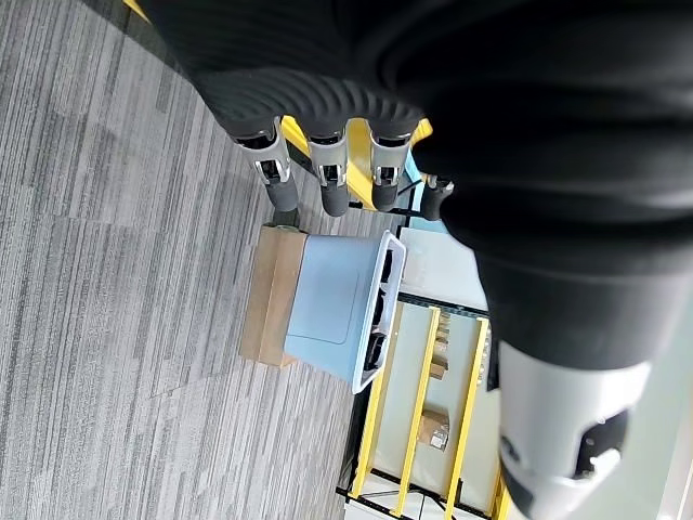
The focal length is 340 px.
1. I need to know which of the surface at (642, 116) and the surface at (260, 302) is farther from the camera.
surface at (260, 302)
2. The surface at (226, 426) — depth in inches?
42.9
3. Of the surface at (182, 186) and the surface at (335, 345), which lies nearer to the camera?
surface at (182, 186)
